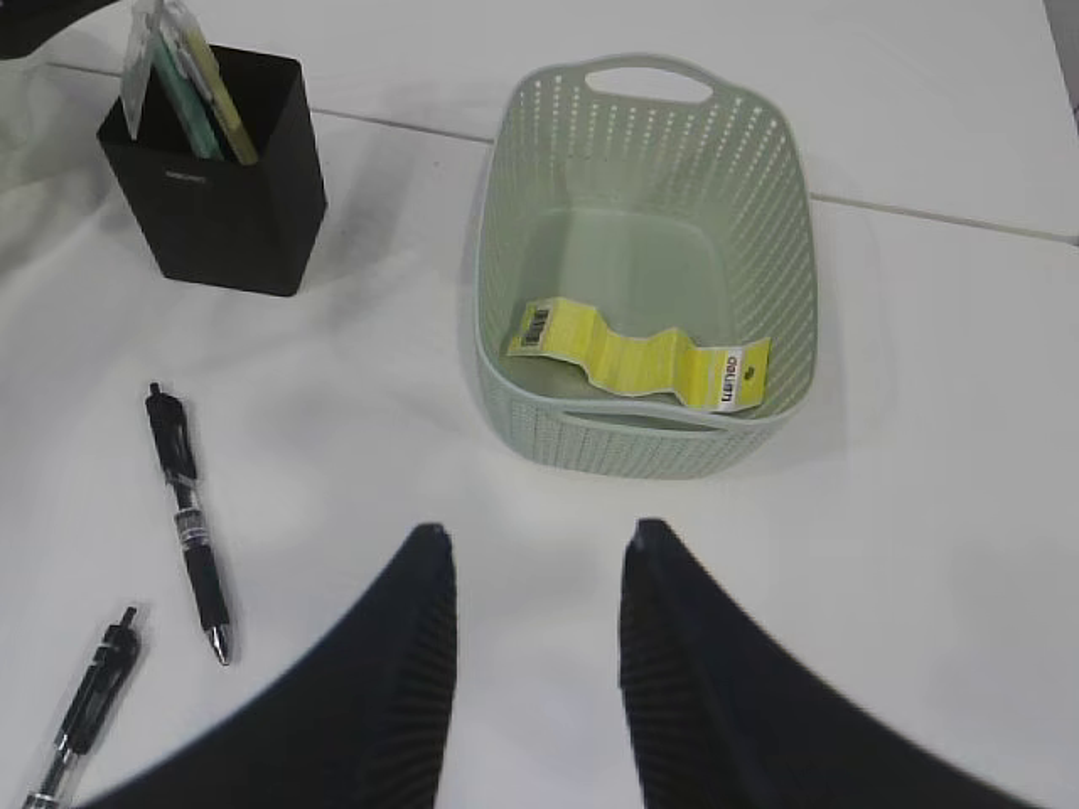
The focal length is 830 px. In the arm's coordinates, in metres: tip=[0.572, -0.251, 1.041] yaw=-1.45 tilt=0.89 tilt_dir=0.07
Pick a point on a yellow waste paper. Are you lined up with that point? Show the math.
Yellow waste paper: at (641, 356)
Going straight down, the gripper lands at: (485, 701)
Error right in the picture ≈ 0.081 m
Error up in the picture ≈ 0.172 m
Picture right, in the arm's axes = (cos(yaw), sin(yaw)) = (cos(-1.45), sin(-1.45)) = (0.121, -0.993)
Picture up, in the arm's axes = (-sin(yaw), cos(yaw)) = (0.993, 0.121)
Move = error right · picture right + error up · picture up = 0.081 · (0.121, -0.993) + 0.172 · (0.993, 0.121) = (0.181, -0.060) m
Target = tip + move = (0.572, -0.251) + (0.181, -0.060) = (0.753, -0.311) m
Length of the move = √(0.181² + (-0.060)²) = 0.191 m
Lined up (within 0.02 m)? 0.191 ≥ 0.02, so no
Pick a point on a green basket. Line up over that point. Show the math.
Green basket: at (769, 218)
Going straight down, the gripper lands at: (485, 701)
Error right in the picture ≈ 0.147 m
Error up in the picture ≈ 0.236 m
Picture right, in the arm's axes = (cos(yaw), sin(yaw)) = (cos(-1.45), sin(-1.45)) = (0.121, -0.993)
Picture up, in the arm's axes = (-sin(yaw), cos(yaw)) = (0.993, 0.121)
Move = error right · picture right + error up · picture up = 0.147 · (0.121, -0.993) + 0.236 · (0.993, 0.121) = (0.252, -0.117) m
Target = tip + move = (0.572, -0.251) + (0.252, -0.117) = (0.824, -0.368) m
Length of the move = √(0.252² + (-0.117)²) = 0.278 m
Lined up before moving (within 0.02 m)? 0.278 ≥ 0.02, so no
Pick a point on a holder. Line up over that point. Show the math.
Holder: at (211, 171)
Going straight down, the gripper lands at: (485, 701)
Error right in the picture ≈ -0.129 m
Error up in the picture ≈ 0.220 m
Picture right, in the arm's axes = (cos(yaw), sin(yaw)) = (cos(-1.45), sin(-1.45)) = (0.121, -0.993)
Picture up, in the arm's axes = (-sin(yaw), cos(yaw)) = (0.993, 0.121)
Move = error right · picture right + error up · picture up = -0.129 · (0.121, -0.993) + 0.220 · (0.993, 0.121) = (0.203, 0.155) m
Target = tip + move = (0.572, -0.251) + (0.203, 0.155) = (0.775, -0.096) m
Length of the move = √(0.203² + 0.155²) = 0.255 m
Lined up before moving (within 0.02 m)? 0.255 ≥ 0.02, so no
